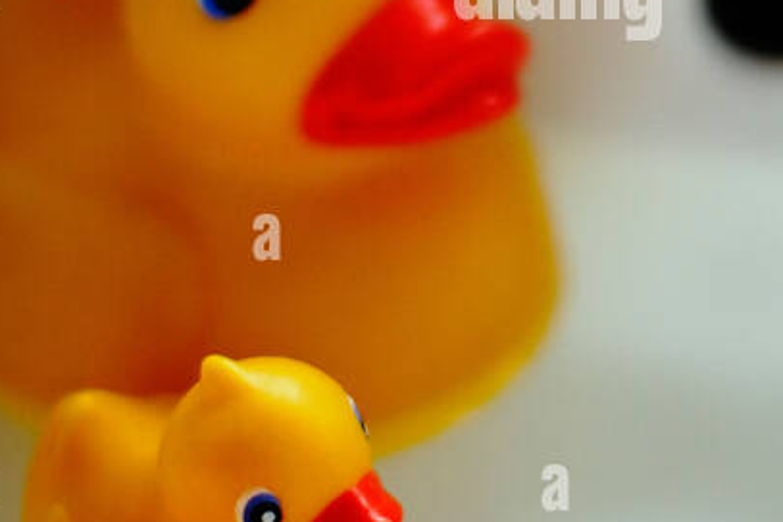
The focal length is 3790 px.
Question: Is pixel [476, 324] less than 32 centimetres out from the lens? Answer in JSON.
Answer: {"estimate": false}

Question: distance the yellow rubber duck at [239, 145] and pixel [95, 284]
(Unit: centimeters) Answer in JSON.
Answer: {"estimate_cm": 4.0}

Question: How far does pixel [545, 438] lie from the point of view of this shot? (Unit: centimeters) Answer in JSON.
Answer: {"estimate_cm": 66.2}

Question: For the log: distance between the duck's red beak at [416, 72] and pixel [476, 324]? (Unit: centimeters) Answer in JSON.
Answer: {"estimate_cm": 5.7}

Question: What's the camera depth reading for the yellow rubber duck at [239, 145]? (Unit: centimeters) Answer in JSON.
Answer: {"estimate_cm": 64.5}

